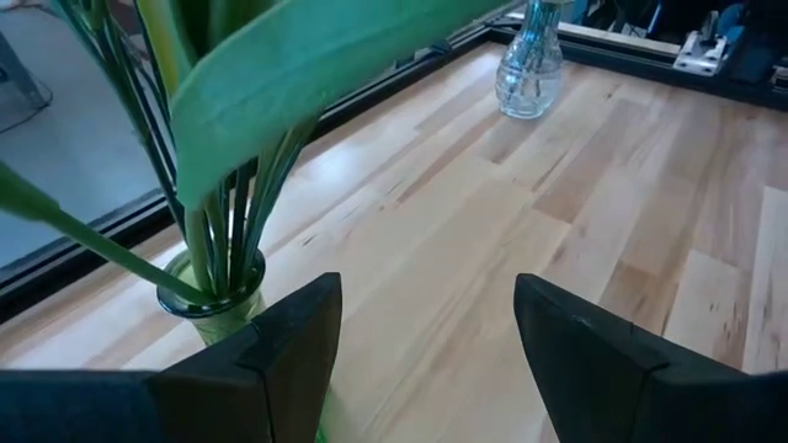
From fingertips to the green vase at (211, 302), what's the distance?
Straight-line range from the fingertips to the green vase at (211, 302): 7.5 cm.
